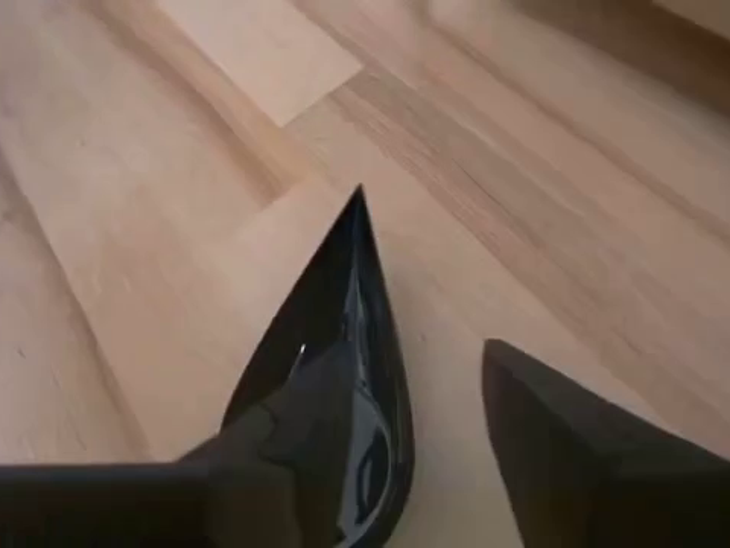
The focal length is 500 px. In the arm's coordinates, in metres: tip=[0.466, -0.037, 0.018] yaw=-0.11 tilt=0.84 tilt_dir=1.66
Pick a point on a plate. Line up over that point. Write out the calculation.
Plate: pixel (333, 379)
Where the gripper would land: (438, 393)
Gap right in the picture ~ -0.012 m
Gap up in the picture ~ -0.010 m (measured in the arm's xy plane; from this camera angle, the point appears above the landing spot)
Picture right, in the arm's axes = (cos(yaw), sin(yaw)) = (cos(-0.11), sin(-0.11)) = (0.994, -0.110)
Picture up, in the arm's axes = (-sin(yaw), cos(yaw)) = (0.110, 0.994)
Move = gap right * picture right + gap up * picture up = -0.012 * (0.994, -0.110) + (-0.010) * (0.110, 0.994) = (-0.013, -0.009) m
New position = tip + move = (0.466, -0.037) + (-0.013, -0.009) = (0.453, -0.046) m
Length of the move = sqrt((-0.013)**2 + (-0.009)**2) = 0.016 m
Lined up before the move (within 0.02 m)? 0.016 < 0.02, so yes
